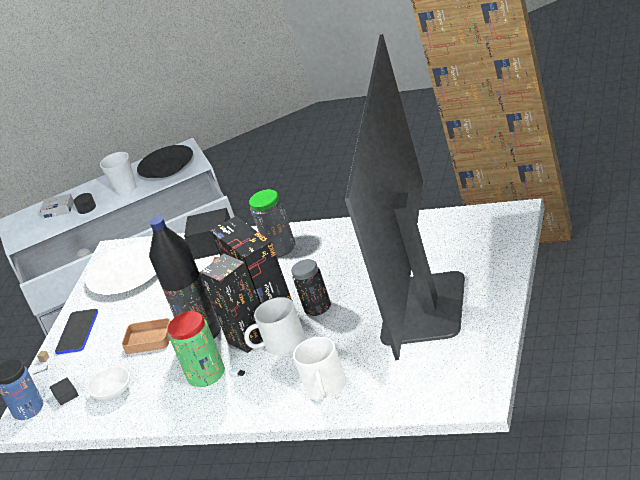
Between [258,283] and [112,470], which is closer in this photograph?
[258,283]

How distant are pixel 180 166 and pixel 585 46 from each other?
75.48 inches

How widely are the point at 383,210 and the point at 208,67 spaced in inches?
109.05

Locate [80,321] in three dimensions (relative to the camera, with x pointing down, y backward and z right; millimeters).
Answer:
(190, -3260, -559)

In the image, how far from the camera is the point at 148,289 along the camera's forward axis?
3.308 m

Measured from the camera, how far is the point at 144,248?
11.264 feet

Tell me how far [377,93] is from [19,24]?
2571mm

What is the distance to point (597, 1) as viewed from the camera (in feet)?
18.461

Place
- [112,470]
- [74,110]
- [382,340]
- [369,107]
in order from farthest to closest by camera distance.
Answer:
1. [74,110]
2. [112,470]
3. [382,340]
4. [369,107]

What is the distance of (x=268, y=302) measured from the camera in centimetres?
298.6

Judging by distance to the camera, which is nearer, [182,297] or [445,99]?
[182,297]

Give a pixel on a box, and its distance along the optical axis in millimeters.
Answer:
[232, 299], 2930 millimeters

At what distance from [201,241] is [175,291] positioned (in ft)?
1.165

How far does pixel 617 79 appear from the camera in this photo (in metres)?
5.094

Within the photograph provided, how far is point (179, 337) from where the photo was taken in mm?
2872

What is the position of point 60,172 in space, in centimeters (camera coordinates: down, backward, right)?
(-25.8, -534.1, -99.1)

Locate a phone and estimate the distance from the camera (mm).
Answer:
(76, 331), 3231 mm

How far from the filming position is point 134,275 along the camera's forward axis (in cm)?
336.7

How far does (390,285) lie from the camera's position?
2.667 metres
